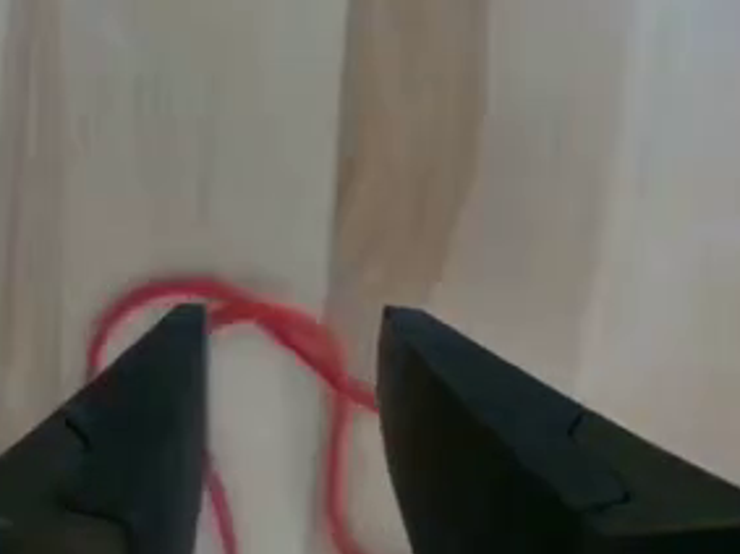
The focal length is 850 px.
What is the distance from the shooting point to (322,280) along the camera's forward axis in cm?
14.1

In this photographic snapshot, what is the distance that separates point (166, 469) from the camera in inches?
2.70

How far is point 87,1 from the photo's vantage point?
0.401 ft

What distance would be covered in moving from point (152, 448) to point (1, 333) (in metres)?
0.08

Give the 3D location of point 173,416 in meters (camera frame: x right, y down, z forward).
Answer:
(-0.017, 0.012, 0.075)

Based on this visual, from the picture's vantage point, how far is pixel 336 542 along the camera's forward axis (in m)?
0.16

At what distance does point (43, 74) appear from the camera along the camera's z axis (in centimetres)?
12.5

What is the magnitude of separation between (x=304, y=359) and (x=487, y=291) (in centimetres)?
3.2

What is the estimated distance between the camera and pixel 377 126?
134 millimetres

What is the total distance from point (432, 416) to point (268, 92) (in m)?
0.06

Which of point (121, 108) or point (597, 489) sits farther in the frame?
point (121, 108)

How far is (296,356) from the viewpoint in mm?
144

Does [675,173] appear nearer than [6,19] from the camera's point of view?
No

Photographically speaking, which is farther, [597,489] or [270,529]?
[270,529]

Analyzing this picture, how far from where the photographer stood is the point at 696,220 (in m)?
0.14

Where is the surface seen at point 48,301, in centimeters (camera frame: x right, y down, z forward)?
(-5.3, 0.4, 13.6)

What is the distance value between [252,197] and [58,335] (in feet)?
0.13
